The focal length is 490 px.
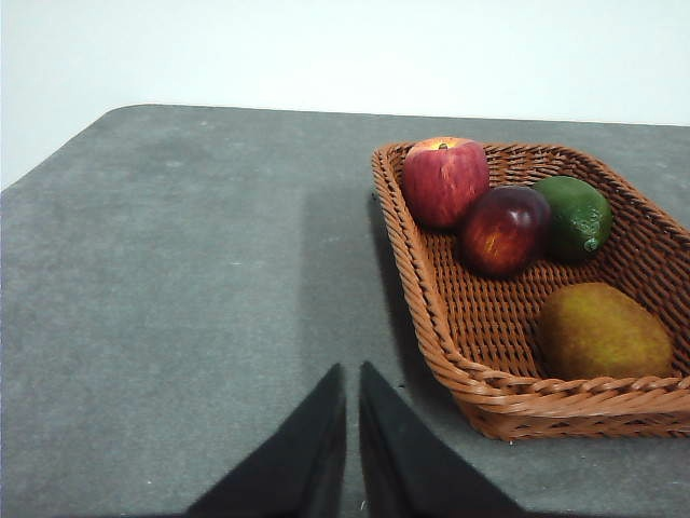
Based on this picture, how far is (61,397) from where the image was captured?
10.00 inches

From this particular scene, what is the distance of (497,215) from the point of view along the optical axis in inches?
12.88

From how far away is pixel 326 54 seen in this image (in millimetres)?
660

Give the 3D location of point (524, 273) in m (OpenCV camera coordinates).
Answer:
(0.126, 0.010, 0.360)

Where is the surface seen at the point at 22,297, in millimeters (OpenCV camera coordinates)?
(-215, 25, 319)

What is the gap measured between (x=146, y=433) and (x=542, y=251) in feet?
0.89

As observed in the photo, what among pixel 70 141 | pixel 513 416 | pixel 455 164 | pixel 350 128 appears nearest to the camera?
pixel 513 416

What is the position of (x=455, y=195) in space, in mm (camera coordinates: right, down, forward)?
(77, -48, 369)

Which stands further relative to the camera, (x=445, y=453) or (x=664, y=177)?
(x=664, y=177)

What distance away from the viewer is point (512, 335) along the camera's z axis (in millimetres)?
303

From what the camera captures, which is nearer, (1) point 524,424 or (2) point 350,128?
(1) point 524,424

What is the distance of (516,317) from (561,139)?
435 mm

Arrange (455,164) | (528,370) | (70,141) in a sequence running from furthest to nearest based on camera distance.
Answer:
(70,141), (455,164), (528,370)

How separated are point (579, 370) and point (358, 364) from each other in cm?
11.7

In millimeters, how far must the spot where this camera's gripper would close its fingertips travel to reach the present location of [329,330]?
188

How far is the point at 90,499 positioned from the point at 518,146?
0.40 m

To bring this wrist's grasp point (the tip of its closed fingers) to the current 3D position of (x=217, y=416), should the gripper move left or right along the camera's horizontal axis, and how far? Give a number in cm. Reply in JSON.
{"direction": "left", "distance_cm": 7.0}

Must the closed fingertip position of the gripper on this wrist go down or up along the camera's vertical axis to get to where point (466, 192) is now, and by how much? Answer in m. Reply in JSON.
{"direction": "up", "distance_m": 0.080}

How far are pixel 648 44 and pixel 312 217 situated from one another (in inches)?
22.52

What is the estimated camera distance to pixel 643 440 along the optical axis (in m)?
0.25

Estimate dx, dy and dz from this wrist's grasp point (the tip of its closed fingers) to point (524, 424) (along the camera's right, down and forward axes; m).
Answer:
(0.080, 0.048, 0.108)

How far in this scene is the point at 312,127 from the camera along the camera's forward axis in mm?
641

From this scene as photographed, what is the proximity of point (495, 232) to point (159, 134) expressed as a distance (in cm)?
44.1

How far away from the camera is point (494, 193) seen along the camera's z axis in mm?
343

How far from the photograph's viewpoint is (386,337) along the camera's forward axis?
0.31 metres

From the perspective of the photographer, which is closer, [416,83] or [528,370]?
[528,370]

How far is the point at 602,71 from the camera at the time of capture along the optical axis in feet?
2.29
